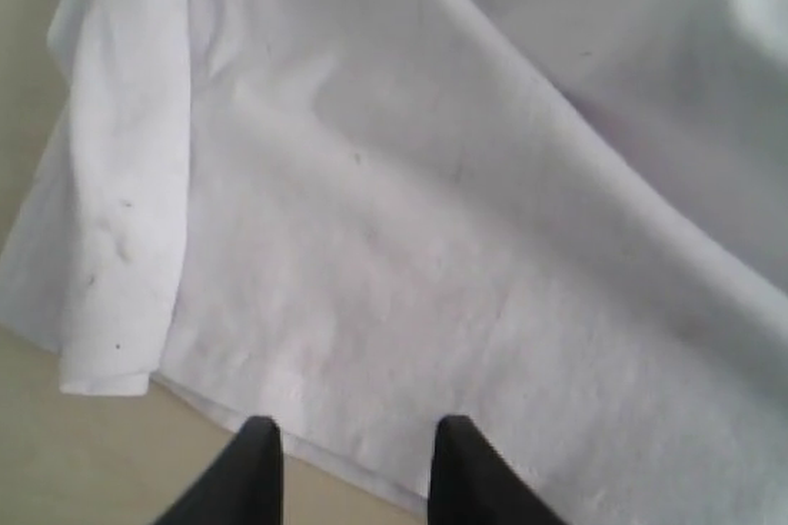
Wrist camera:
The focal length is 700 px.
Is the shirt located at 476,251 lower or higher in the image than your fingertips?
Higher.
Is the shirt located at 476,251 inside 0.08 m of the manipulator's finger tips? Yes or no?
No.
